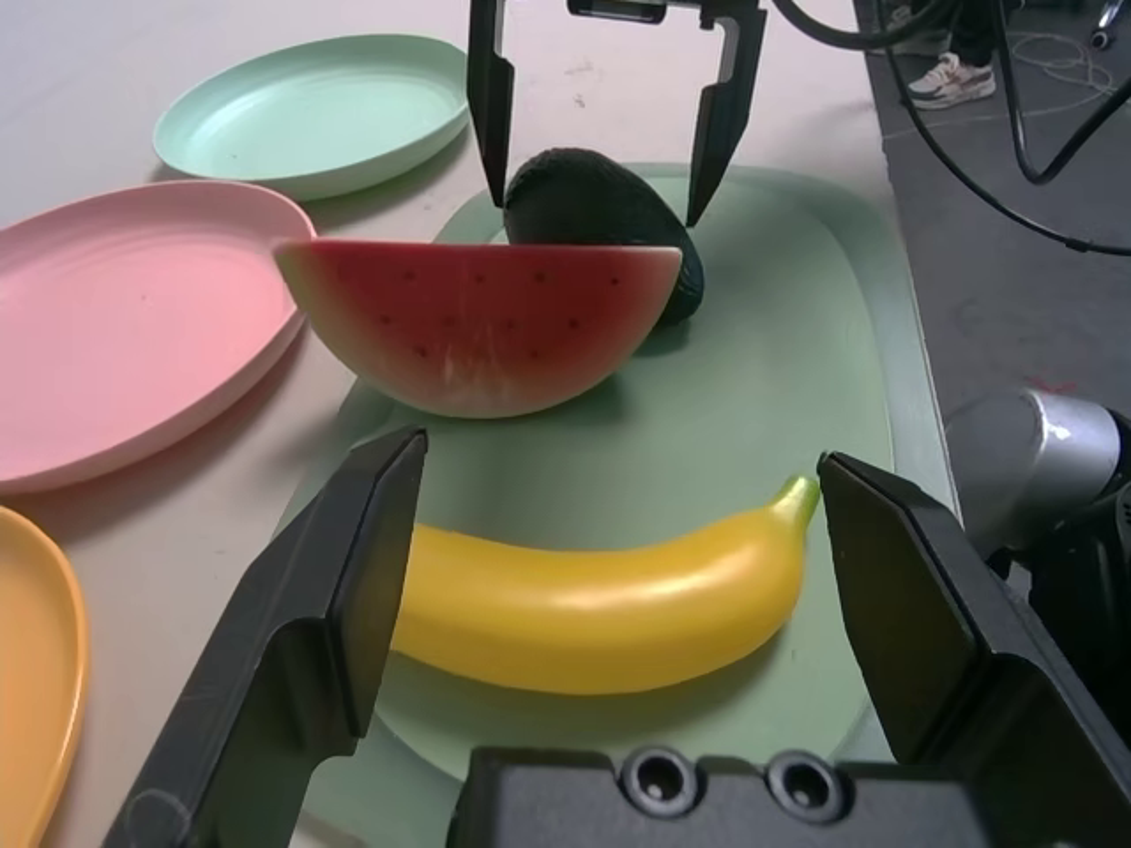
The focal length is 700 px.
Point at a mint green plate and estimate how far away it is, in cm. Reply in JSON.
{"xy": [320, 119], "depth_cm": 42.9}
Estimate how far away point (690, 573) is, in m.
0.18
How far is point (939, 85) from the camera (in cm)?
164.5
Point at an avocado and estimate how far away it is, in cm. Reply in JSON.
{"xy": [571, 195], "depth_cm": 25.8}
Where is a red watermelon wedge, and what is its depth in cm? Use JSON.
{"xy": [469, 331], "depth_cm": 21.6}
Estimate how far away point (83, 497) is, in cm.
25.8
